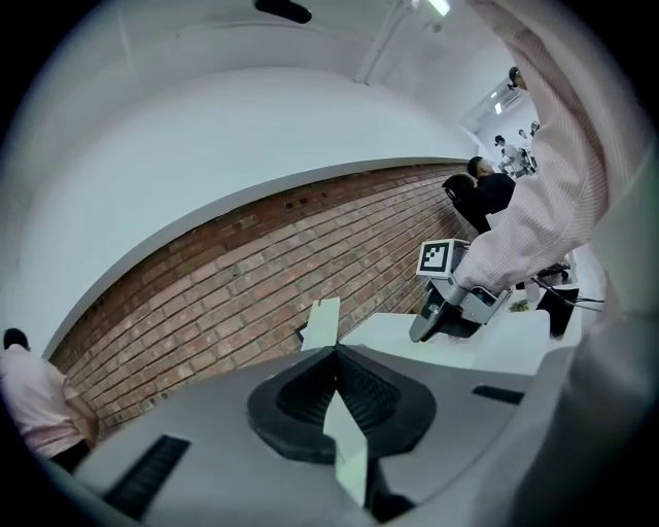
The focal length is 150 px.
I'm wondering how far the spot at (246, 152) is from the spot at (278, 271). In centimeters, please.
Roughly 52.4 cm.

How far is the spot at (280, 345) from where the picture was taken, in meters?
About 0.535 m from the camera.

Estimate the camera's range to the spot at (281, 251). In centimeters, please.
About 62.3 cm.

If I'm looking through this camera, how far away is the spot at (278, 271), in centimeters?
The depth is 60.1 cm.

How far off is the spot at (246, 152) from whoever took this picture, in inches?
Depth: 20.4 in.

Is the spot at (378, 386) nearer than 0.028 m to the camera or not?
no

